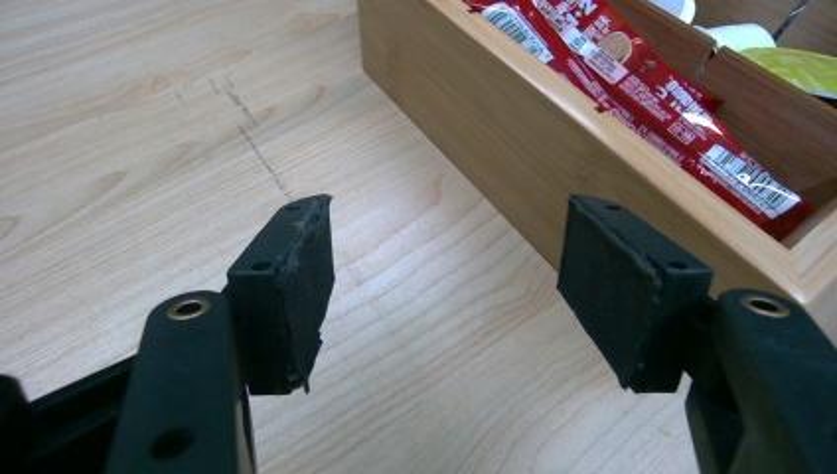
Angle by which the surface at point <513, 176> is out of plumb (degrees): 1
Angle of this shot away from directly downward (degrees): 32
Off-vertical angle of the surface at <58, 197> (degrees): 90
